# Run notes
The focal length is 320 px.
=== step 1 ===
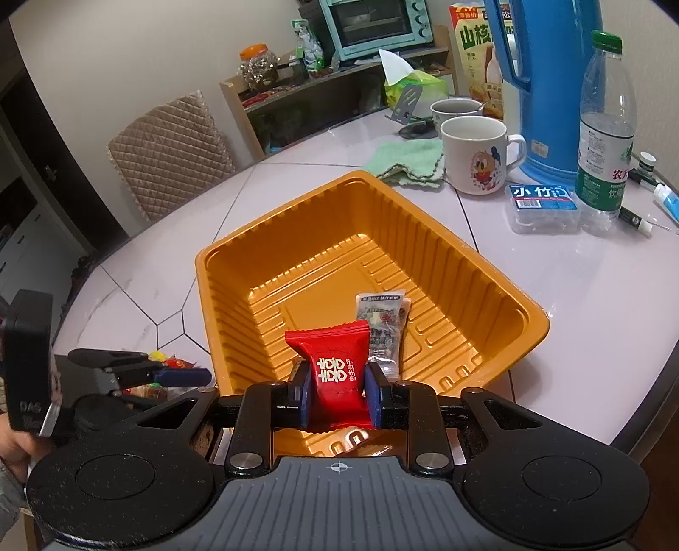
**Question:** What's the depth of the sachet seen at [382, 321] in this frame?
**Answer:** 257 mm

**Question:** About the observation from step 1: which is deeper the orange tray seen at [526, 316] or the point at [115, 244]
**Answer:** The point at [115, 244]

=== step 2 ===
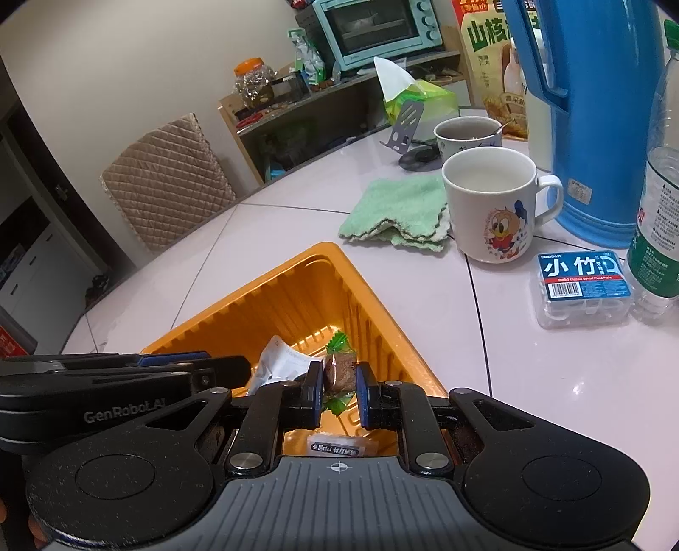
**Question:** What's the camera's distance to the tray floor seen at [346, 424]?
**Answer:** 220 mm

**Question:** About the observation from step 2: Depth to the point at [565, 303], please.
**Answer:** 189 mm

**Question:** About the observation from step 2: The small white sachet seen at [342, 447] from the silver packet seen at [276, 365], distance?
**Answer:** 96 mm

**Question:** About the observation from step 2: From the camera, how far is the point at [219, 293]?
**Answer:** 391 mm

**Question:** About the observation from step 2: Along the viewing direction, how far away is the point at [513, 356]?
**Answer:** 210 mm

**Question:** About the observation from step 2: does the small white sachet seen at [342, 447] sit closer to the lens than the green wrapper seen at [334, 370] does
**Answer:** No

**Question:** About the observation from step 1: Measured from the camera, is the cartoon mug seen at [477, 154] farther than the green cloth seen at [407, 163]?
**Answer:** No

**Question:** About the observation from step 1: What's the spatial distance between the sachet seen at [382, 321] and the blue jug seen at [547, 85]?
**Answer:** 338 mm

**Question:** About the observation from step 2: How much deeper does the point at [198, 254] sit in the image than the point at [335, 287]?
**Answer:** 232 mm

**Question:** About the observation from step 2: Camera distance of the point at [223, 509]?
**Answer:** 42 mm

